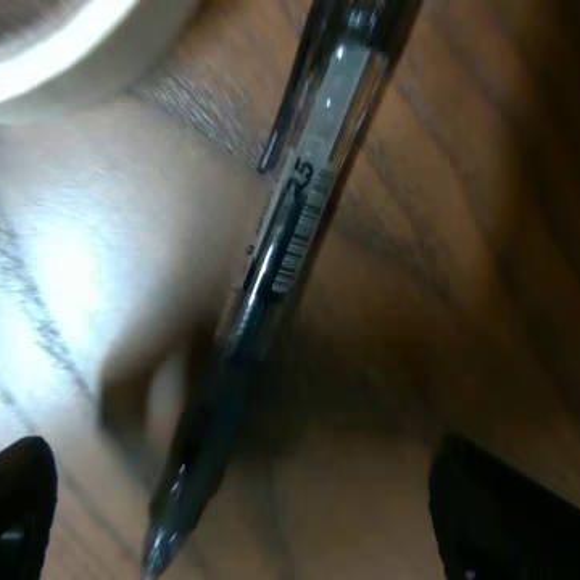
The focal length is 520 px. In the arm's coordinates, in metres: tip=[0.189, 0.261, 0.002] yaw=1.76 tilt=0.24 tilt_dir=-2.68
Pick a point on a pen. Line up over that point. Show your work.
Pen: at (356, 29)
Where the gripper would land: (242, 441)
Error right in the picture ≈ 0.019 m
Error up in the picture ≈ 0.079 m
Picture right, in the arm's axes = (cos(yaw), sin(yaw)) = (cos(1.76), sin(1.76)) = (-0.188, 0.982)
Picture up, in the arm's axes = (-sin(yaw), cos(yaw)) = (-0.982, -0.188)
Move = error right · picture right + error up · picture up = 0.019 · (-0.188, 0.982) + 0.079 · (-0.982, -0.188) = (-0.081, 0.004) m
Goal = tip + move = (0.189, 0.261) + (-0.081, 0.004) = (0.108, 0.265) m
Distance to move = √((-0.081)² + 0.004²) = 0.081 m
Lined up to begin with (within 0.02 m)? 0.081 ≥ 0.02, so no
